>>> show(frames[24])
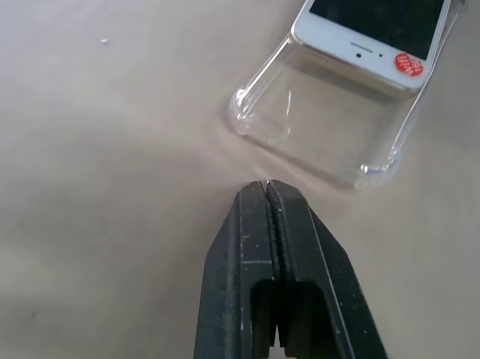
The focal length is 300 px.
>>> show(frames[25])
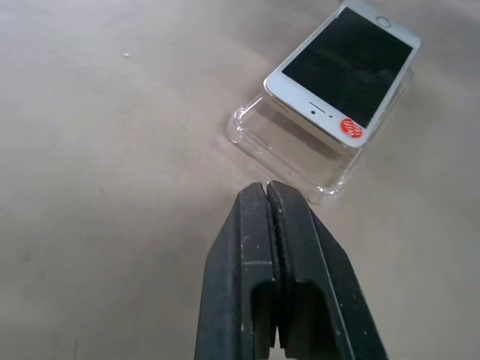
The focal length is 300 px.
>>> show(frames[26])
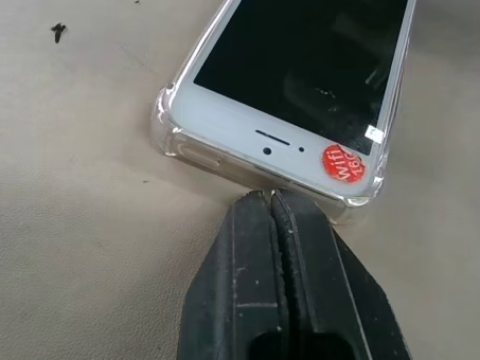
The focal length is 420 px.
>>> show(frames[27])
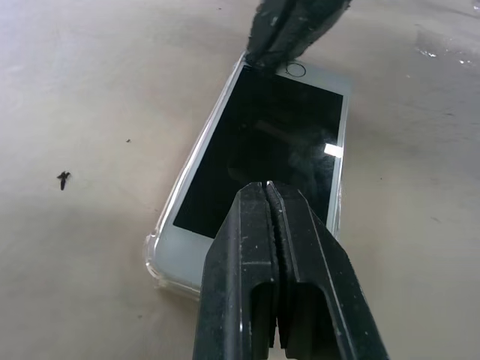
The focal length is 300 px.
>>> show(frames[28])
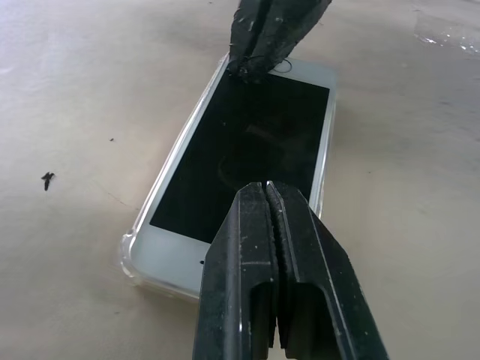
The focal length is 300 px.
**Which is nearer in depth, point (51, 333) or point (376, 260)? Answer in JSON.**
{"estimate": "point (51, 333)"}

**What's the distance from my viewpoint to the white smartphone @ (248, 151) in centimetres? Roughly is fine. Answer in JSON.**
{"estimate_cm": 12}

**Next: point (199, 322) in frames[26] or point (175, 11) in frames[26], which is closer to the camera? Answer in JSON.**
{"estimate": "point (199, 322) in frames[26]"}

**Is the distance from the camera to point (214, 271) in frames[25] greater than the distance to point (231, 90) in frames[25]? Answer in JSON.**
{"estimate": false}

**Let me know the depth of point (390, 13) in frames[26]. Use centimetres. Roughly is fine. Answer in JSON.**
{"estimate_cm": 14}

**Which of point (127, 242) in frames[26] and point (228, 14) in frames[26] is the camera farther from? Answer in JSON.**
{"estimate": "point (228, 14) in frames[26]"}

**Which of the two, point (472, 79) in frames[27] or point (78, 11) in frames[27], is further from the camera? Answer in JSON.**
{"estimate": "point (472, 79) in frames[27]"}

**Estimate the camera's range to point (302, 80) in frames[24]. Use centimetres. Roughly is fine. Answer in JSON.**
{"estimate_cm": 12}

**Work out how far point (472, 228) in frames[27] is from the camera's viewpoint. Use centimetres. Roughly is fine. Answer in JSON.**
{"estimate_cm": 12}

